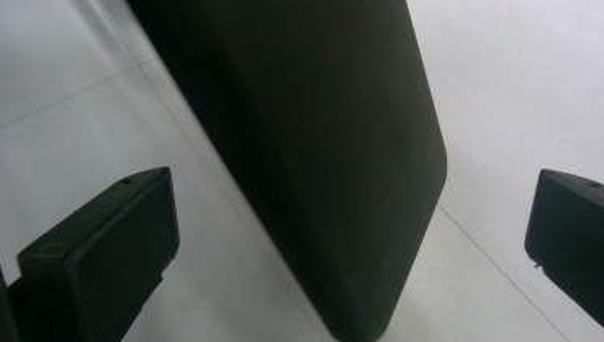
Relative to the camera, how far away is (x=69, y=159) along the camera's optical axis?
8.24 inches

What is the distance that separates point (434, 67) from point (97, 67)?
0.229 metres

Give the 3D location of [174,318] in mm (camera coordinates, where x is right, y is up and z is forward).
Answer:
(-60, -69, 171)

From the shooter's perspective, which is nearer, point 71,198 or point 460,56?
point 71,198

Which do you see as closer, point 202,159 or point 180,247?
point 180,247

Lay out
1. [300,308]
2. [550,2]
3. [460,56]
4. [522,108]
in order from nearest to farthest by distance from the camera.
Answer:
1. [300,308]
2. [522,108]
3. [460,56]
4. [550,2]

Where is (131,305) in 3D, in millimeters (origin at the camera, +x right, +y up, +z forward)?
(-33, -26, 72)

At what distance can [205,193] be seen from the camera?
0.653 feet

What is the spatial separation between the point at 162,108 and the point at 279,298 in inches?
5.37

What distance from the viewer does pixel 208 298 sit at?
174mm

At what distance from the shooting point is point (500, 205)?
19.4 cm

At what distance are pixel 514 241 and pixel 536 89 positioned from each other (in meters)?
0.114

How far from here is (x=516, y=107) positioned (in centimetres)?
22.5

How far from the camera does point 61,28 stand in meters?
0.258

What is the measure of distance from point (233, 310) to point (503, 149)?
17.8cm

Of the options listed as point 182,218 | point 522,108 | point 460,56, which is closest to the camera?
point 182,218

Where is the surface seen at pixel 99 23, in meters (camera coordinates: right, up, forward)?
(-0.147, 0.107, 0.260)

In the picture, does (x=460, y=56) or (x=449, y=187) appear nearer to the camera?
(x=449, y=187)

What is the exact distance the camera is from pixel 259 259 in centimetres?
18.3

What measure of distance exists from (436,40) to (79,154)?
247mm

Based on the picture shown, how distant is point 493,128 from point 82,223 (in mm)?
224

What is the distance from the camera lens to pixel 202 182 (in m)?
0.203

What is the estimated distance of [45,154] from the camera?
21.1 centimetres
